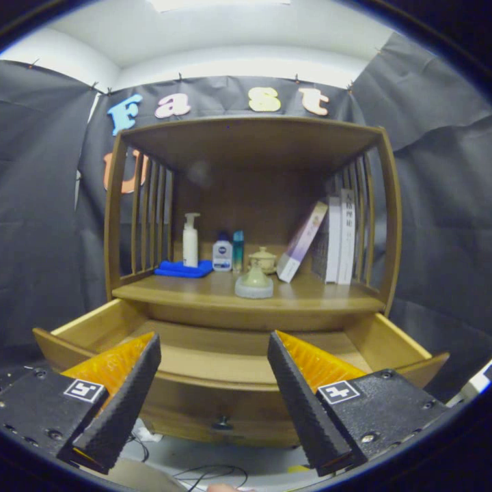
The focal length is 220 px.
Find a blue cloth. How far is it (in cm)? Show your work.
Location: (170, 268)
Edges: (154, 270), (212, 269)
Size in pixels = sqrt((212 - 154)^2 + (270 - 269)^2) = 58 px
Real size: about 16.6 cm
Depth = focal length * real size / size in pixels = 220 * 16.6 / 58 = 63.0 cm
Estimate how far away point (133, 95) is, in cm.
96.9
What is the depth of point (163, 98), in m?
0.972
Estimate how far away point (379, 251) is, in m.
0.834
